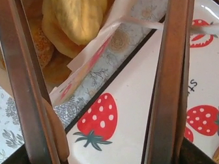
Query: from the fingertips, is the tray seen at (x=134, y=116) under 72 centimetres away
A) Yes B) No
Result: A
